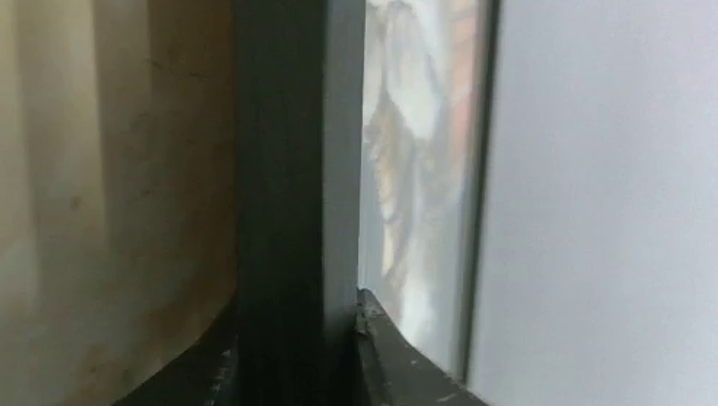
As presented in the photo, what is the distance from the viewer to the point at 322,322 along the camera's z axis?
98 mm

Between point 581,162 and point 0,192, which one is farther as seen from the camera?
point 581,162

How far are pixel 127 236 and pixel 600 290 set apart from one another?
0.442m

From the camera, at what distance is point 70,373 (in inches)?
4.27

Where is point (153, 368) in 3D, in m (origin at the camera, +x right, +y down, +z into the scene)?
(-0.044, 0.036, 0.131)

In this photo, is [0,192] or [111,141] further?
[111,141]

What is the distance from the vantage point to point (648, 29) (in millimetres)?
443

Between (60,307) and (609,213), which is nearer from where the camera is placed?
(60,307)

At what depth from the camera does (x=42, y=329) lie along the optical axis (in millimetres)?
101

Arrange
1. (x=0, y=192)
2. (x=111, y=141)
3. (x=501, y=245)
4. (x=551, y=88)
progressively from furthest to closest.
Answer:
1. (x=501, y=245)
2. (x=551, y=88)
3. (x=111, y=141)
4. (x=0, y=192)

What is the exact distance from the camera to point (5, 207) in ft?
0.303

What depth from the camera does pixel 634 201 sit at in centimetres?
47.0

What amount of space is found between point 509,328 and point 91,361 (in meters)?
0.450

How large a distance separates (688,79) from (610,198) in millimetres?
94

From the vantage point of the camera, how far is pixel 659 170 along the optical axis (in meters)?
0.461

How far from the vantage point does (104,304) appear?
11.5 cm

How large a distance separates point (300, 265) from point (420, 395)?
0.027m

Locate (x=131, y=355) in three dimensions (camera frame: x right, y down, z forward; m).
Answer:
(-0.046, 0.031, 0.123)

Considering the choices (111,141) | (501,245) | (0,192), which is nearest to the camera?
(0,192)

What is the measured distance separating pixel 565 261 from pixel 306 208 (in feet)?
1.428

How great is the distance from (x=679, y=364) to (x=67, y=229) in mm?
492

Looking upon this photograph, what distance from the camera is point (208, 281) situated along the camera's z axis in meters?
0.147

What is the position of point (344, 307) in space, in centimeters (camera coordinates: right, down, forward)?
(-0.3, 1.9, 11.1)
